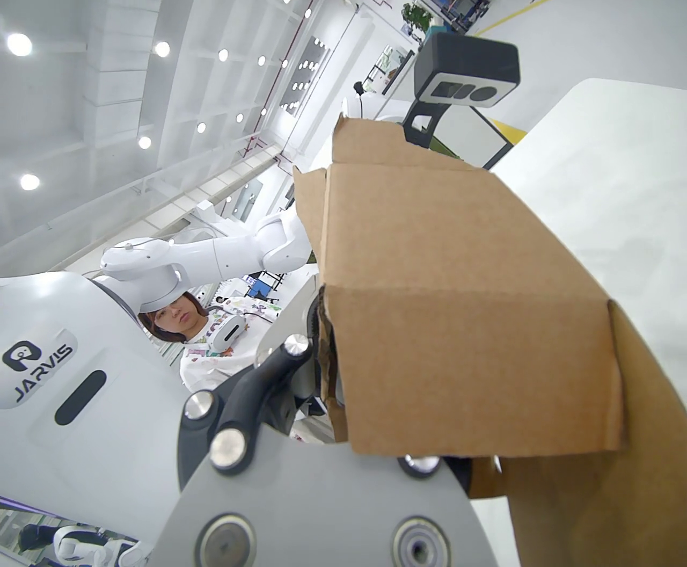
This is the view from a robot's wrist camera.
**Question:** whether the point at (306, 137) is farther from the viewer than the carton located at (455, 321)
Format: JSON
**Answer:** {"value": true}

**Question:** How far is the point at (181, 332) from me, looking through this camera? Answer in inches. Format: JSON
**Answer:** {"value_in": 35.6}

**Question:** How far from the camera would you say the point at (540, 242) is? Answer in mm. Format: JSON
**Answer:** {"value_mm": 81}

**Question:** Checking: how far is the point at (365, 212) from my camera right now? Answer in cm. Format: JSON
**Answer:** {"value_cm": 9.4}

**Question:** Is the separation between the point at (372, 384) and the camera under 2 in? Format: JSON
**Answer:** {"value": false}

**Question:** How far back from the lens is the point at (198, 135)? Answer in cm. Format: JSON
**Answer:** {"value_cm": 525.6}

